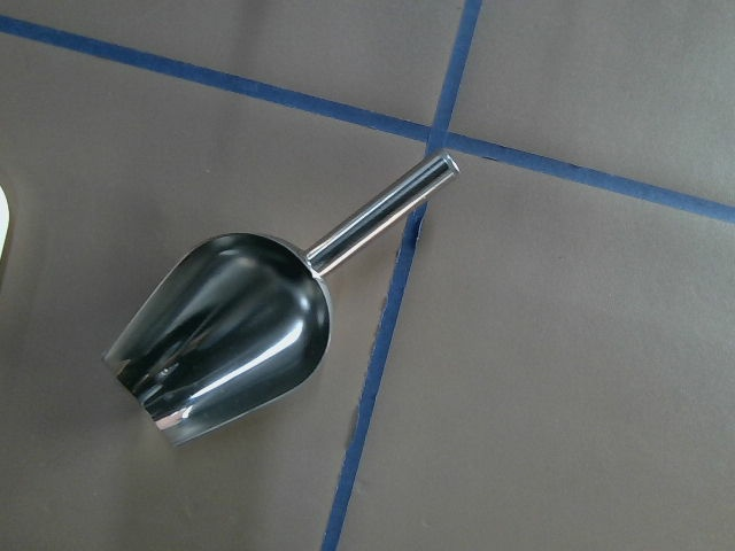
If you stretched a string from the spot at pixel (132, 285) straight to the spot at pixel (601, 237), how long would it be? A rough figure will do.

299 millimetres

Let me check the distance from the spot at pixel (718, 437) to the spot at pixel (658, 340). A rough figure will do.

78 millimetres

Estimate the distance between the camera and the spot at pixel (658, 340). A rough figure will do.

342 millimetres

